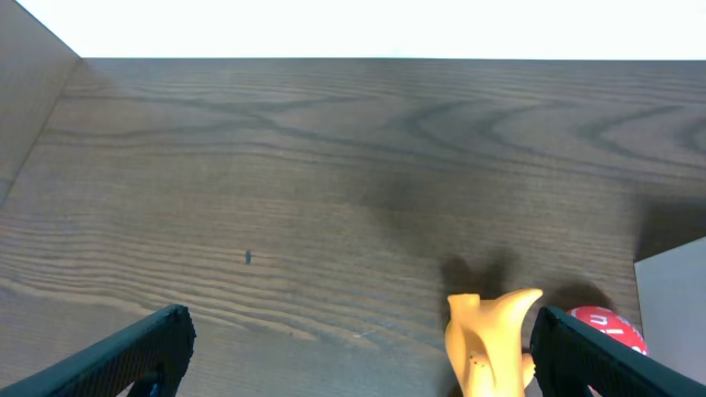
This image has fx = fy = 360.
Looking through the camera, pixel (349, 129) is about 0.436 m away.
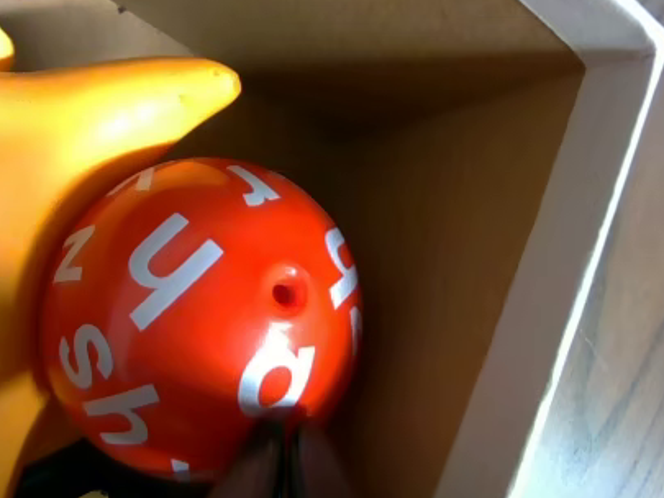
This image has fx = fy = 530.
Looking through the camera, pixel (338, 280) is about 0.095 m away.
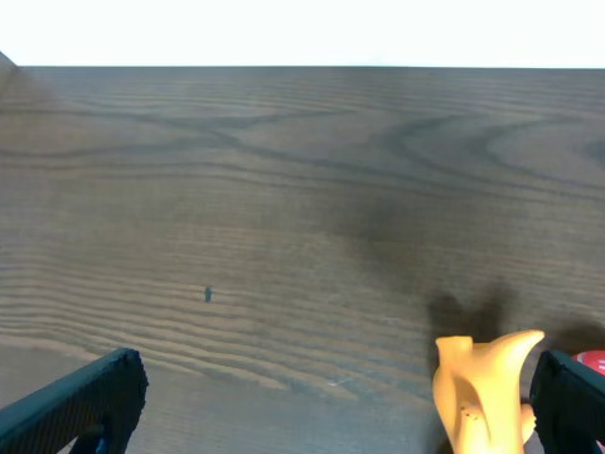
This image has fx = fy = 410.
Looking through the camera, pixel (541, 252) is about 0.346 m away.
